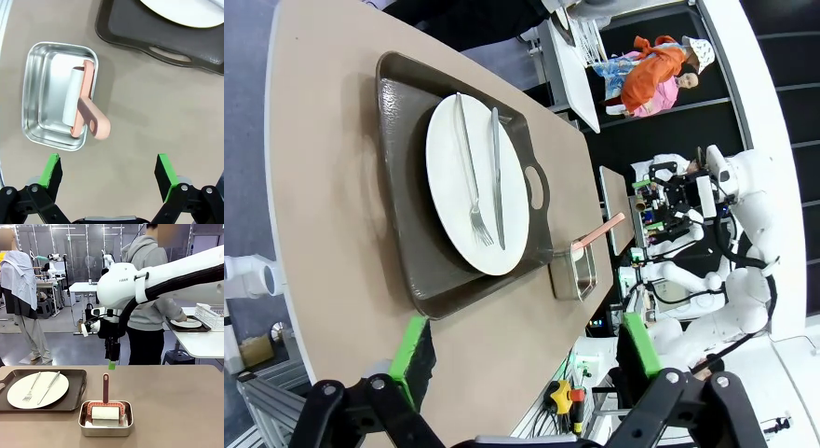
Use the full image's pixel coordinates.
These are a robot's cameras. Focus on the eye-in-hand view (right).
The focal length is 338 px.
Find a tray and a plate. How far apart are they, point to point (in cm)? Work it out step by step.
Tray: pixel (396, 140), depth ≈ 34.1 cm
Plate: pixel (443, 187), depth ≈ 38.2 cm
Gap in the image plane ≈ 6.5 cm
Depth gap = 38.2 - 34.1 = 4.1 cm
Straight-line distance = √(gap in the image plane² + depth gap²) = √(6.5² + 4.1²) = 7.7 cm
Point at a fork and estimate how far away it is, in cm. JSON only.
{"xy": [478, 220], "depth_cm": 44.6}
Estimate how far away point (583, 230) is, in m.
0.999
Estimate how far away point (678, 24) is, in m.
3.437
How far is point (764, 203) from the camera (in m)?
0.581
